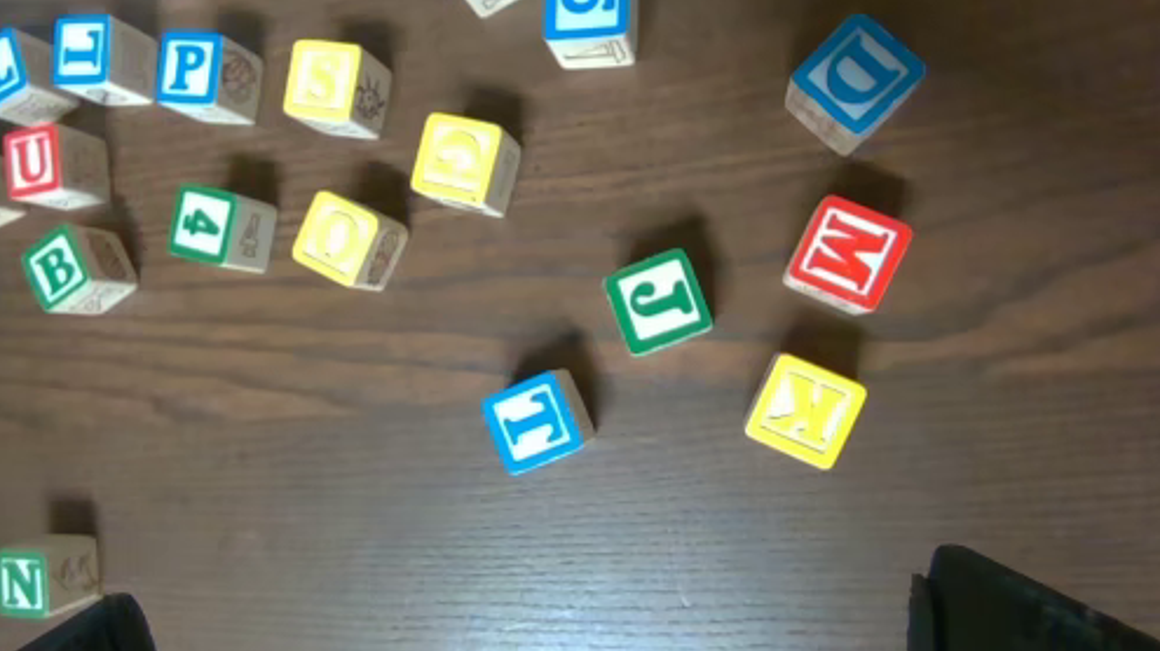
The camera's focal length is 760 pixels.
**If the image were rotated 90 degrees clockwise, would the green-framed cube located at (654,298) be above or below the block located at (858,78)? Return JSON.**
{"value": "above"}

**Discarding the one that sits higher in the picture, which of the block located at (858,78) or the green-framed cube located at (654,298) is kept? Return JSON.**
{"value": "the green-framed cube"}

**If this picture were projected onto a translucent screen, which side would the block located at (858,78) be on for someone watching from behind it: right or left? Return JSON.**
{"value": "left"}

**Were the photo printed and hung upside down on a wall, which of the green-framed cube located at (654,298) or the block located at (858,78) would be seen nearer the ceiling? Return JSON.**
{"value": "the green-framed cube"}

